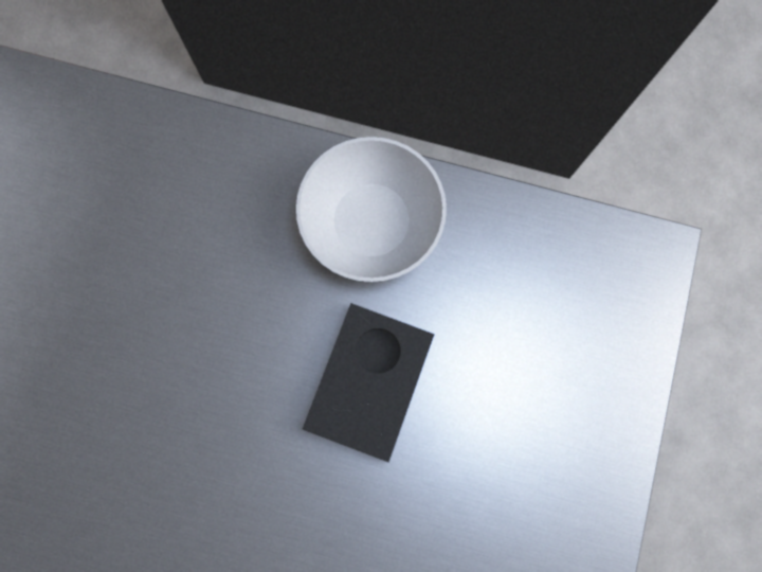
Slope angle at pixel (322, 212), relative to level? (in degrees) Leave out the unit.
44

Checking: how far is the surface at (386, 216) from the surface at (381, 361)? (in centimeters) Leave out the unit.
12.8

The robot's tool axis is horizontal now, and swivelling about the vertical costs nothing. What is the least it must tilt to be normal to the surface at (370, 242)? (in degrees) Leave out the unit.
90

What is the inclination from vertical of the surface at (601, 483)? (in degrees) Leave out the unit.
90

